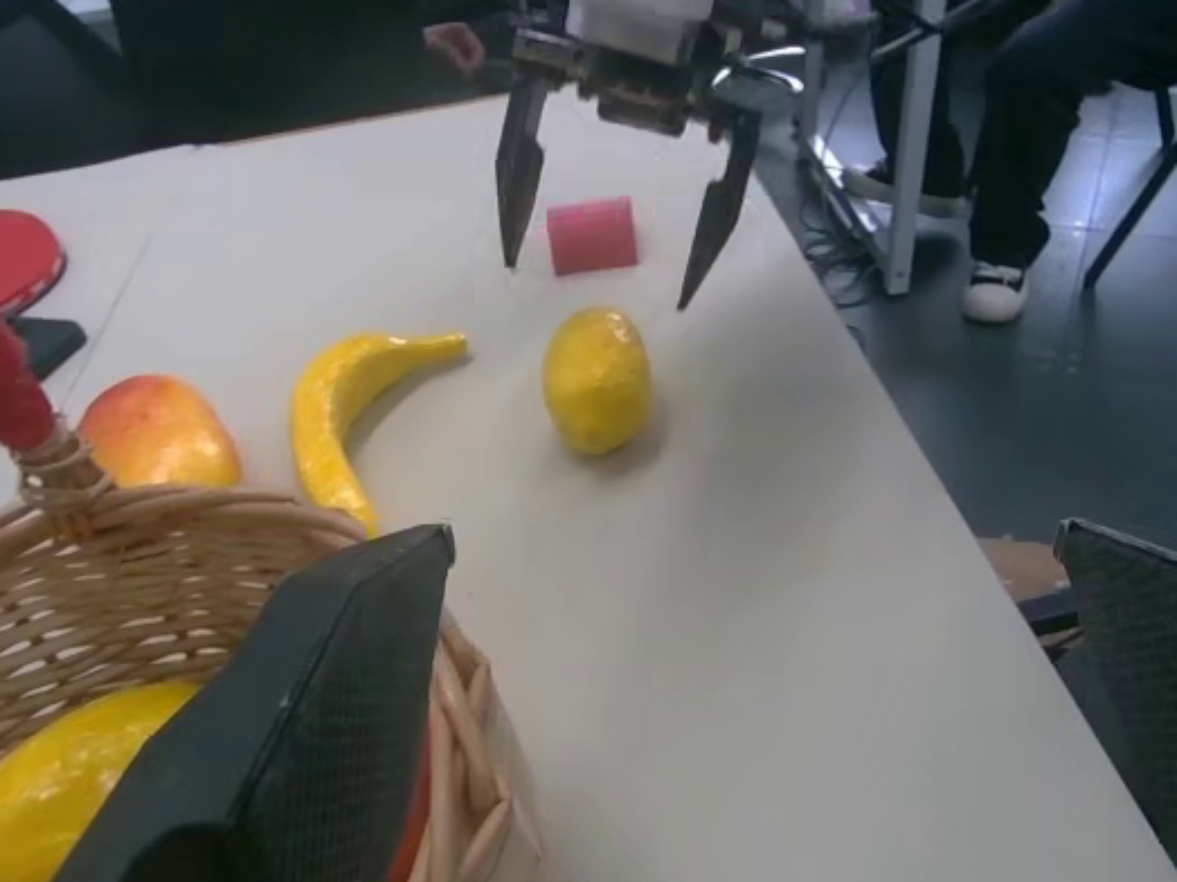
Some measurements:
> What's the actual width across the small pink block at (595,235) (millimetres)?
I'd say 46 mm.
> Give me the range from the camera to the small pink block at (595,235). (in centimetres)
48.4 cm, roughly.
